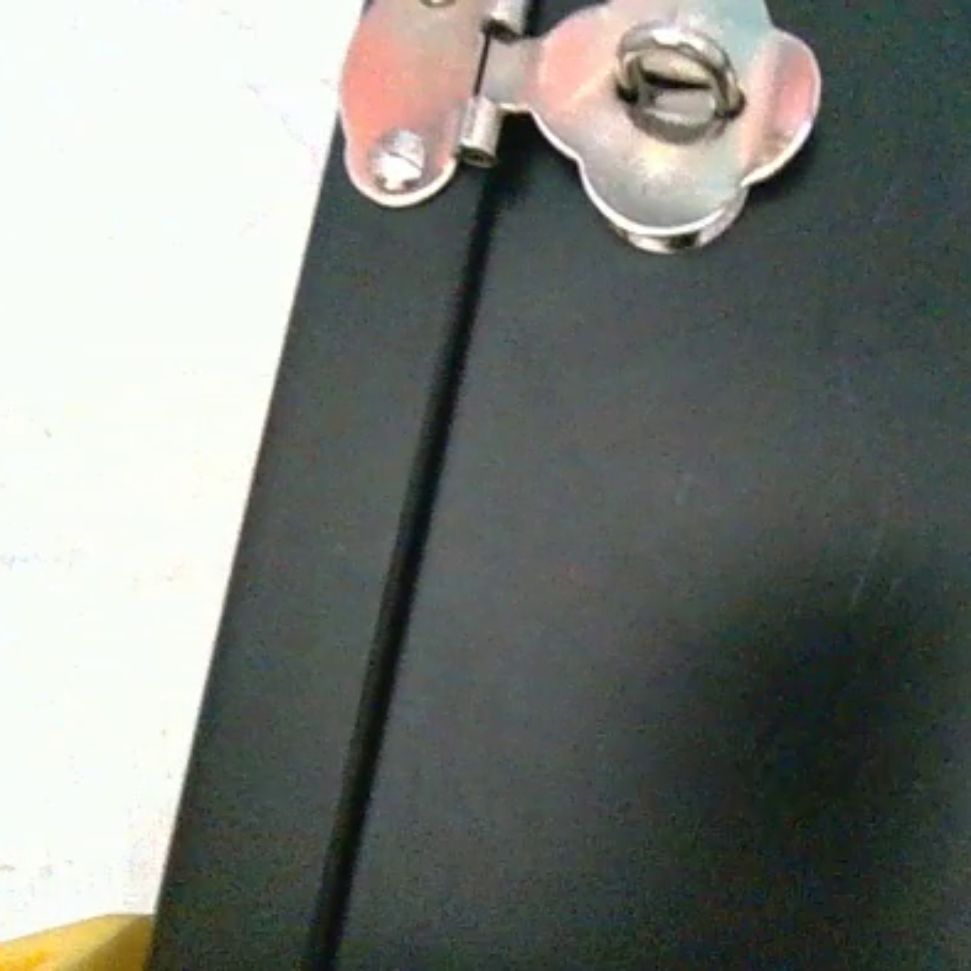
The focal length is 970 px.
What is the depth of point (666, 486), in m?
0.076
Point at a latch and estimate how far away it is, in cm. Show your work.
Location: (676, 99)
Endpoints: (343, 126), (809, 126)
Size in pixels = 809 − 343 = 466 px
Actual size ≈ 3.7 cm
Depth = focal length × actual size / size in pixels = 970 × 3.7 / 466 = 7.7 cm
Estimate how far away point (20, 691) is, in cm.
28.5
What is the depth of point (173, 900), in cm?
7.3
